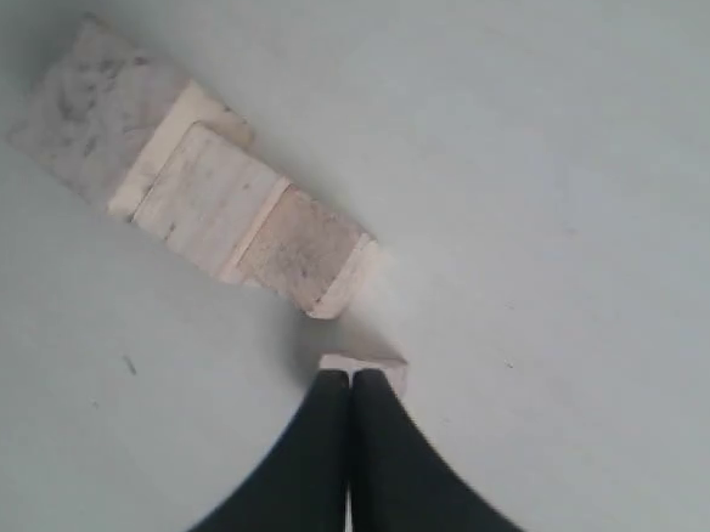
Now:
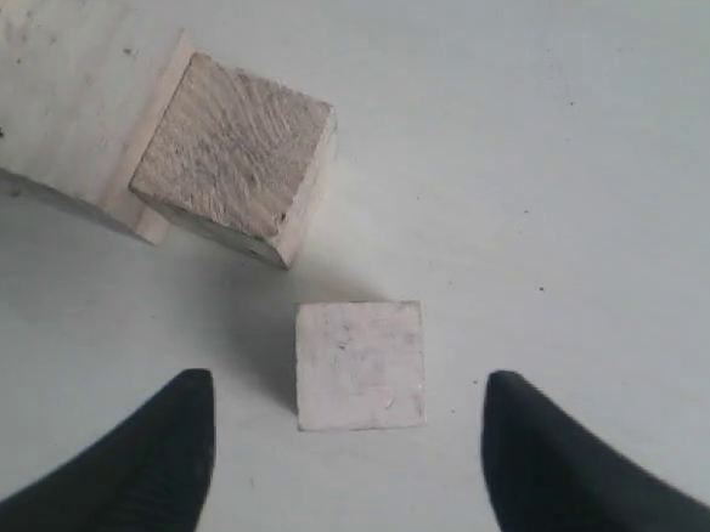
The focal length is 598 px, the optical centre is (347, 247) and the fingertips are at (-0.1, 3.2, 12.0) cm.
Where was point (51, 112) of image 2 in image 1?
[200, 219]
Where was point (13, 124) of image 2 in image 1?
[180, 223]
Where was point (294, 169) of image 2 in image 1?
[331, 271]
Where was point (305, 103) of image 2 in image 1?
[347, 229]
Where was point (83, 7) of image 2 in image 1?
[227, 155]
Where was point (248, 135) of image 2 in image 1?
[309, 244]
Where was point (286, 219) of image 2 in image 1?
[321, 301]
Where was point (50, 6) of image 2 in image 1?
[210, 152]
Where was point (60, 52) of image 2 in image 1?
[210, 182]
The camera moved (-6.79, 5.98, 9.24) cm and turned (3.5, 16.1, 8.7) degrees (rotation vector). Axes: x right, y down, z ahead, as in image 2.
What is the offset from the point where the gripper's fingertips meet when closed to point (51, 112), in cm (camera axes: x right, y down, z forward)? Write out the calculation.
In image 1: (200, 219)
Lens distortion: small
With the camera's turn undone = (200, 219) rotated by (-3.5, -16.1, -8.7) degrees = (4, 294)
Disparity in y = 294 - 112 = 182 px
Pixels from centre = 294 - 247 = 47 px
Depth = (focal length * move down - pixels from centre * move ahead) / disparity = (598 * 5.98 - 47 * 9.24) / 182 = (3576.04 - 434.28) / 182 = 3141.76 / 182 = 17.3 cm
Right of the camera = (x - centre x) * depth / focal length = (51 - 347) * 17.3 / 598 = -8.6 cm
Down from the camera = (y - centre y) * depth / focal length = (112 - 247) * 17.3 / 598 = -3.9 cm
From the fingertips = (right, down, depth) - fingertips = (-8.6, -3.9, 17.3) - (-0.1, 3.2, 12.0) = (-8.5, -7.1, 5.3) cm
Between the fingers? no
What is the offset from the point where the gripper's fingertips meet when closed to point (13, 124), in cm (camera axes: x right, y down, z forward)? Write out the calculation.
In image 1: (180, 223)
Lens distortion: small
With the camera's turn undone = (180, 223) rotated by (-3.5, -16.1, -8.7) degrees = (-21, 302)
Disparity in y = 302 - 124 = 178 px
Pixels from centre = 302 - 247 = 55 px
Depth = (focal length * move down - pixels from centre * move ahead) / disparity = (598 * 5.98 - 55 * 9.24) / 178 = (3576.04 - 508.2) / 178 = 3067.84 / 178 = 17.2 cm
Right of the camera = (x - centre x) * depth / focal length = (13 - 347) * 17.2 / 598 = -9.6 cm
Down from the camera = (y - centre y) * depth / focal length = (124 - 247) * 17.2 / 598 = -3.5 cm
From the fingertips = (right, down, depth) - fingertips = (-9.6, -3.5, 17.2) - (-0.1, 3.2, 12.0) = (-9.5, -6.7, 5.2) cm
Between the fingers? no
